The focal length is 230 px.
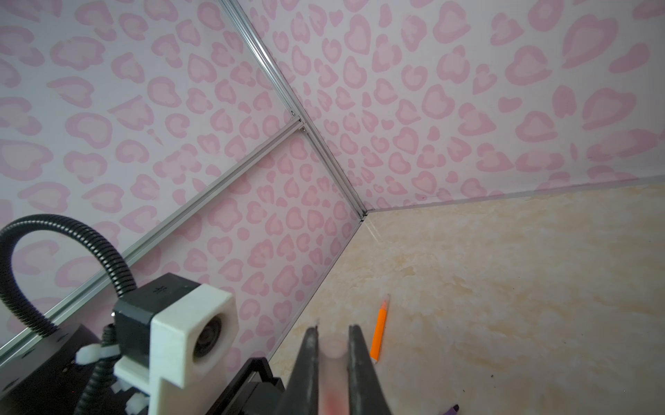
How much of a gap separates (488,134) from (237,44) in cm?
71.8

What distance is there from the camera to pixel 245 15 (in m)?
0.688

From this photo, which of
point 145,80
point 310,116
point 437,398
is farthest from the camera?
point 310,116

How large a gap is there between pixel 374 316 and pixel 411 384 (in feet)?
0.480

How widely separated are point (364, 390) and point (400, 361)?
1.334 feet

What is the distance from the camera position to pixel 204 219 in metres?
0.611

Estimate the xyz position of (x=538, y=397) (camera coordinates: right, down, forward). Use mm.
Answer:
(248, 210, 275)

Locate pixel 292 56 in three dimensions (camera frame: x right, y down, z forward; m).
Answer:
(-0.112, -0.420, 0.682)

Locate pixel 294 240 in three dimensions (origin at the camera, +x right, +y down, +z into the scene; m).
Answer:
(-0.119, 0.099, 0.764)

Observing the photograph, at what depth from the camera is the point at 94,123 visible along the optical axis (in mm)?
498

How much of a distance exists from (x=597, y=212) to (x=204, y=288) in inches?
22.94

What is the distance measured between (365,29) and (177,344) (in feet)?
2.056

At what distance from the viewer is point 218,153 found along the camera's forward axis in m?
0.643

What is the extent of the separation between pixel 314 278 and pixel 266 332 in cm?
21.1

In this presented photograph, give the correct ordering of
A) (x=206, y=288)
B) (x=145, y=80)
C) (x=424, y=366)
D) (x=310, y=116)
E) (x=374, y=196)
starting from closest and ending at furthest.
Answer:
(x=206, y=288) < (x=424, y=366) < (x=145, y=80) < (x=310, y=116) < (x=374, y=196)

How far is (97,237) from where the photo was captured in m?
0.148

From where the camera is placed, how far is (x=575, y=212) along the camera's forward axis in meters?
0.412

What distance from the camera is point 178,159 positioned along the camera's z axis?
1.925 ft

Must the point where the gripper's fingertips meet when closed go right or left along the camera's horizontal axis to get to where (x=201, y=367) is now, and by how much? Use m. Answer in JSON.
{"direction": "left", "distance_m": 0.058}

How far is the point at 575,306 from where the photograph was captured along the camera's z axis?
31.7 centimetres

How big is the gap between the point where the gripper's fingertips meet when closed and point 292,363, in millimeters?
536

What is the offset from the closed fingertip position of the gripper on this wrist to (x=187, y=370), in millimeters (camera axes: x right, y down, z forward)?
(-60, 14, 4)

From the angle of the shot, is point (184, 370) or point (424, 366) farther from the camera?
point (424, 366)

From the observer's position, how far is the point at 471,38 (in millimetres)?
428

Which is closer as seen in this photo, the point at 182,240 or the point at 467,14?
the point at 467,14

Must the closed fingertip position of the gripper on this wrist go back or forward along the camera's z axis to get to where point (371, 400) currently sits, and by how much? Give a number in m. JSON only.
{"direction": "back", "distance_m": 0.035}

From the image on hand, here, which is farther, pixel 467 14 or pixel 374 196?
pixel 374 196
